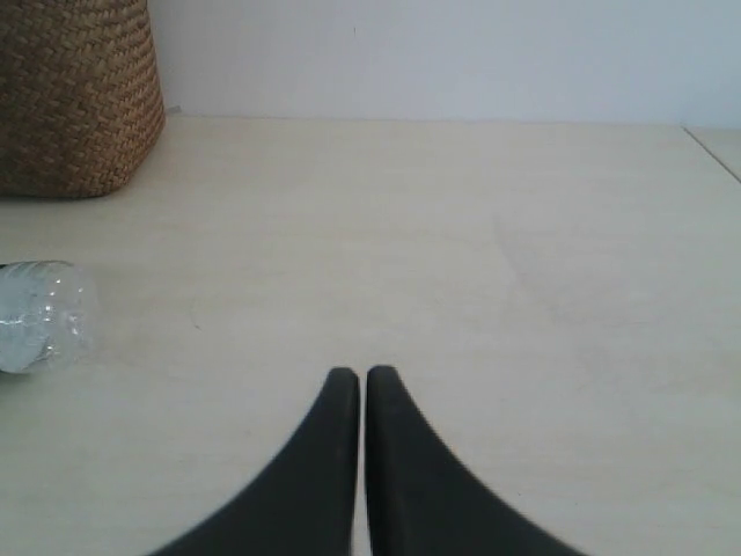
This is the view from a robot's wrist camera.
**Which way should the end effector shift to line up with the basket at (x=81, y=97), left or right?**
left

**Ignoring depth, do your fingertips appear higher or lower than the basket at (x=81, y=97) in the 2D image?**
lower

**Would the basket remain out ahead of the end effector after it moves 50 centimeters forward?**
no

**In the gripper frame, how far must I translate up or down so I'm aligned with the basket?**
up: 2.9 centimeters

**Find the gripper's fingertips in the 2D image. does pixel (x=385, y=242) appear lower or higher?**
higher

